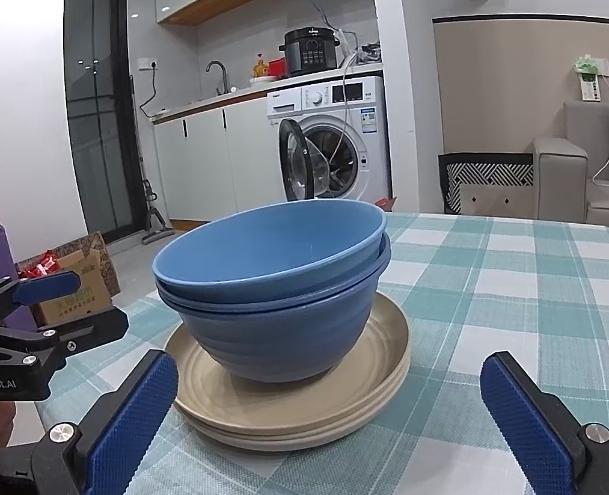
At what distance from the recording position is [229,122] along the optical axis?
208.7 centimetres

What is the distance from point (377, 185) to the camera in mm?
1629

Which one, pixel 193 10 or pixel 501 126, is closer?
pixel 501 126

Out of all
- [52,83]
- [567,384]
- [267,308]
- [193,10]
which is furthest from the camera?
[193,10]

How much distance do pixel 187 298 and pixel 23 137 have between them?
1699 mm

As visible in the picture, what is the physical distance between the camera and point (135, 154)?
7.970 feet

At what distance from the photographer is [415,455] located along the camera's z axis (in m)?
0.197

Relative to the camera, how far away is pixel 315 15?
2.074 meters

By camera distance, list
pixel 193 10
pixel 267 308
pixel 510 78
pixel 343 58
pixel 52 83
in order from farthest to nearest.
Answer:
pixel 193 10 → pixel 343 58 → pixel 510 78 → pixel 52 83 → pixel 267 308

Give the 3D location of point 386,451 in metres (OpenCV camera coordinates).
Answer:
(0.050, 0.130, 0.205)

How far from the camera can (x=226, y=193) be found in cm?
230.1

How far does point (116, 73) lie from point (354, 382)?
2754 mm

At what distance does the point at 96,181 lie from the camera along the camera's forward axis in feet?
7.352

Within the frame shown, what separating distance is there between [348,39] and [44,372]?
2035 mm

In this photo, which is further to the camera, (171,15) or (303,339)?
(171,15)

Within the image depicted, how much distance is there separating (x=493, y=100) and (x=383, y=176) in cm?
80.0

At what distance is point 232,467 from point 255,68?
2.497m

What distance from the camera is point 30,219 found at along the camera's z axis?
134.9 centimetres

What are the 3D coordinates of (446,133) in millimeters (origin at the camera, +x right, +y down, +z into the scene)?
(791, -645, 1890)

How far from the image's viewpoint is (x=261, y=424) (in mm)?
223

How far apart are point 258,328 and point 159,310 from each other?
0.983ft

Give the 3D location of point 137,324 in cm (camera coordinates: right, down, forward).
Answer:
(-20.5, 9.3, 41.1)

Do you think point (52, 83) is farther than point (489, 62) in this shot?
No
